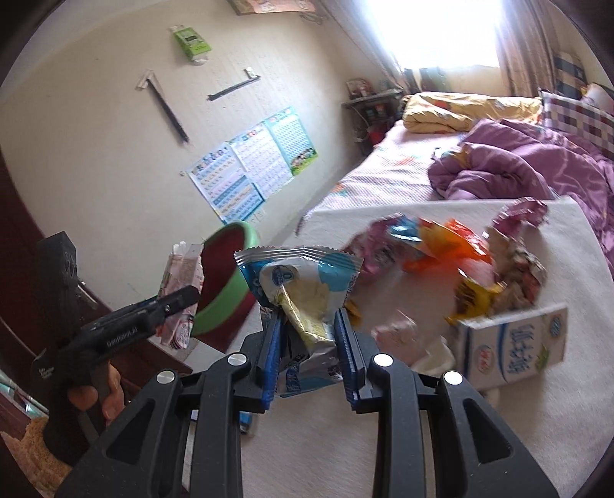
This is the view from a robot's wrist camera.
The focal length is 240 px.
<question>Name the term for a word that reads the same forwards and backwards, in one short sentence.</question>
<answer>A word that reads the same both ways is called a palindrome.</answer>
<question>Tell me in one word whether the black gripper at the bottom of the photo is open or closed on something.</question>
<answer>Closed</answer>
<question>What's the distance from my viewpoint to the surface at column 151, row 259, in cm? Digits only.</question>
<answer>127</answer>
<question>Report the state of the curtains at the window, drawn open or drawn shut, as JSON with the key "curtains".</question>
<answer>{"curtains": "open"}</answer>
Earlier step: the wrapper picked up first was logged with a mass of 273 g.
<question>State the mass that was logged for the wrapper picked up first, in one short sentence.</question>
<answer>The wrapper picked up first was logged at 273 g.</answer>
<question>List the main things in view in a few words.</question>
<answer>Wrappers, a box, a green-rimmed container, grippers, calendar sheets, a bed</answer>
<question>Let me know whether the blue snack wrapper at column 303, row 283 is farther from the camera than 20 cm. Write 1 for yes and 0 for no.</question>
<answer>0</answer>
